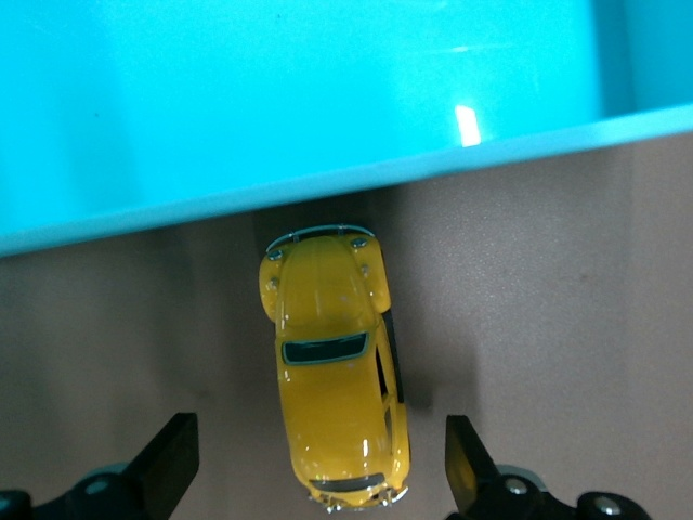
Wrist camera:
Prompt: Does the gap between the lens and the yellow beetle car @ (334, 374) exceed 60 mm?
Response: Yep.

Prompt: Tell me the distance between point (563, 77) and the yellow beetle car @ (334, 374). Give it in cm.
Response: My estimate is 14 cm.

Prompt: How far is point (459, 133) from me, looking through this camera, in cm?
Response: The depth is 16 cm.

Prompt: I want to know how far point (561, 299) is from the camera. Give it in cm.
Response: 16 cm.

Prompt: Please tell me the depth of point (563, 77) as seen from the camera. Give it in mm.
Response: Approximately 154 mm.

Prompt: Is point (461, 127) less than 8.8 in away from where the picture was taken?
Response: Yep.

